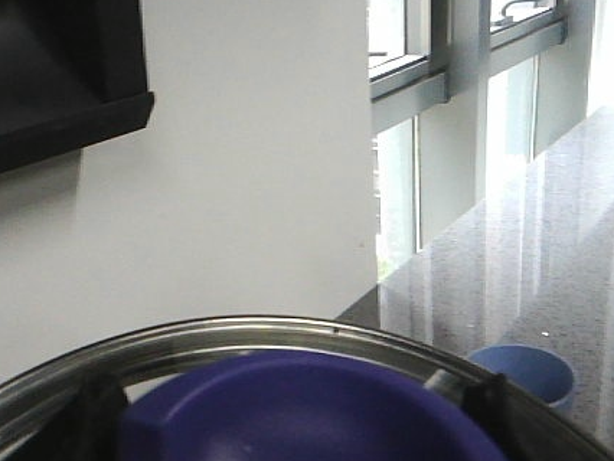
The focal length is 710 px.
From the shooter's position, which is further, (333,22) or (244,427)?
(333,22)

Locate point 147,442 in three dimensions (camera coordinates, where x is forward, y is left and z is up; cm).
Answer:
(9.1, 2.0, -2.7)

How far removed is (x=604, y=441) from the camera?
24.00 inches

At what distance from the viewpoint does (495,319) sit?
2.635 ft

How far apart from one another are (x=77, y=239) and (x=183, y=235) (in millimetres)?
108

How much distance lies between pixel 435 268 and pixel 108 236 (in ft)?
1.672

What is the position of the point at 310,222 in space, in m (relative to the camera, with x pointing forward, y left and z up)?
(0.749, -0.004, 0.008)

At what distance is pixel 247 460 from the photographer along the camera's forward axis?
96mm

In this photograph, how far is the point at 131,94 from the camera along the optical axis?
43.9 cm

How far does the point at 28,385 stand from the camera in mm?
159

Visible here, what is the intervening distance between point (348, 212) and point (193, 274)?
10.01 inches

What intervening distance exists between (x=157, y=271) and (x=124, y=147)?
10.8 cm

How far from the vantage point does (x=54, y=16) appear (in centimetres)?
41.3

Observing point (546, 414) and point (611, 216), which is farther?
point (611, 216)

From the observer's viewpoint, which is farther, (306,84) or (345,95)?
(345,95)

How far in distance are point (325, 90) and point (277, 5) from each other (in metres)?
0.115

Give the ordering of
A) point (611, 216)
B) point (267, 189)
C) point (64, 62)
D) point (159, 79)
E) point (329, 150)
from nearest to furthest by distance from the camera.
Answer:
1. point (64, 62)
2. point (159, 79)
3. point (267, 189)
4. point (329, 150)
5. point (611, 216)

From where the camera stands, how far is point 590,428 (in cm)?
62.6

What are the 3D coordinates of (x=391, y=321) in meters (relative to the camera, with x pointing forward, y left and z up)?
(0.808, -0.096, -0.104)

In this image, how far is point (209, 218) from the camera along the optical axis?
0.617 metres

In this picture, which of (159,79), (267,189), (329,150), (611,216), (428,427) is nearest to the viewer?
(428,427)

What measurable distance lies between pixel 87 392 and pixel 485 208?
1056mm

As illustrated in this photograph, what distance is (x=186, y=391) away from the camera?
0.098 meters
